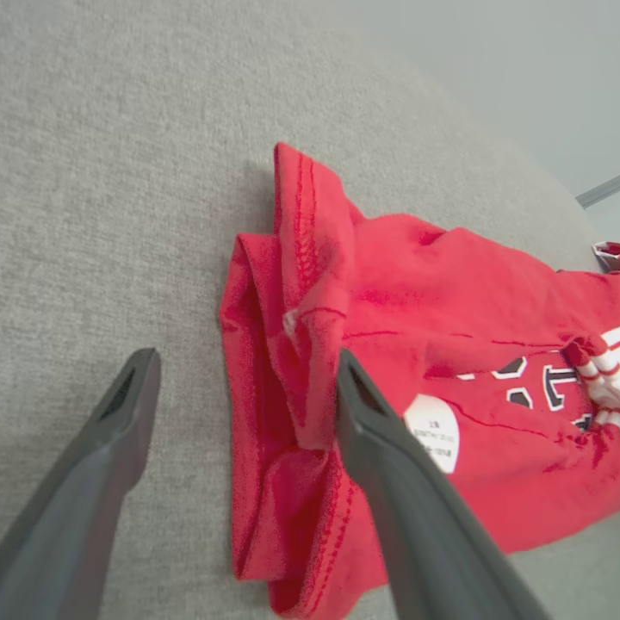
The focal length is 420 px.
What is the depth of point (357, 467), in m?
0.083
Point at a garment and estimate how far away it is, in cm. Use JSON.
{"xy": [469, 328], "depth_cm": 18.3}
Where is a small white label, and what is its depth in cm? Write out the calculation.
Location: (430, 418)
Edge pixels: (415, 399), (457, 453)
Span in pixels = sqrt((457 - 415)**2 + (453 - 399)**2) = 68 px
True span ~ 2.5 cm
Distance = focal length * true span / span in pixels = 420 * 2.5 / 68 = 15.4 cm
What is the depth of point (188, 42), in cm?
18.1
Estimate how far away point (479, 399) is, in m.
0.200
